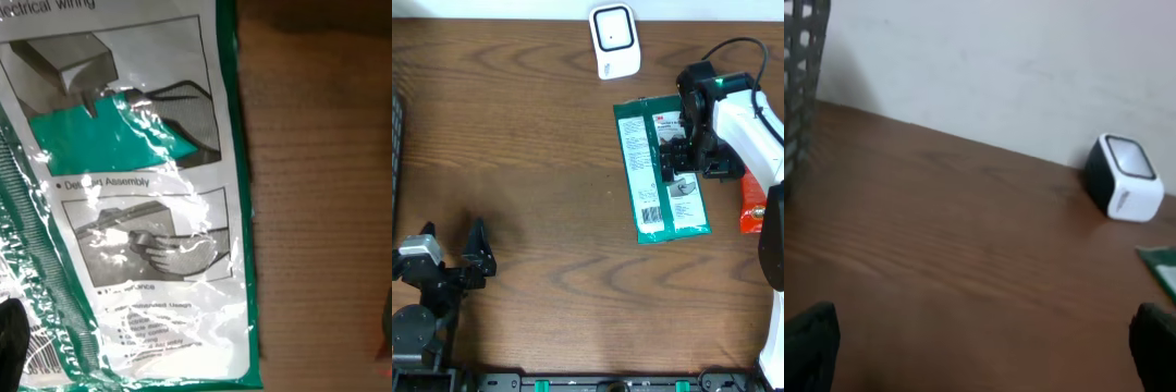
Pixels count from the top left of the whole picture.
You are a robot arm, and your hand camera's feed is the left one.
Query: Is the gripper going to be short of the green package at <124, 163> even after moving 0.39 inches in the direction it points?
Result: Yes
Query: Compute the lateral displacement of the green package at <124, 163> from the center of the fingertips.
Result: For the green package at <124, 163>: 0.8 inches to the left.
